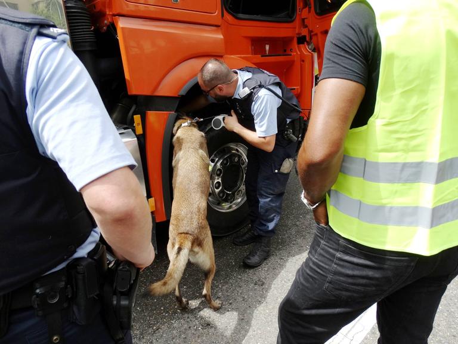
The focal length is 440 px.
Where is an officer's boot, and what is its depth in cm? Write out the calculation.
Position in the image: (258, 252)
Edge pixels: (248, 266), (269, 236)
Size in the image = sqrt((269 - 248)^2 + (266 - 236)^2) = 37 px
Actual size ≈ 24.4 cm
Depth = focal length * actual size / size in the image = 440 * 24.4 / 37 = 290.2 cm
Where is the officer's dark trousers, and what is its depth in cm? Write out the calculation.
Position in the image: (266, 185)
Edge pixels: (259, 234), (277, 137)
Size in the image = sqrt((277 - 259)^2 + (234 - 137)^2) = 99 px
Actual size ≈ 66.8 cm
Depth = focal length * actual size / size in the image = 440 * 66.8 / 99 = 296.9 cm
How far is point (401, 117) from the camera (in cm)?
152.8
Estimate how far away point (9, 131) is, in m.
1.368
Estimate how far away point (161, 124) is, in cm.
264.2
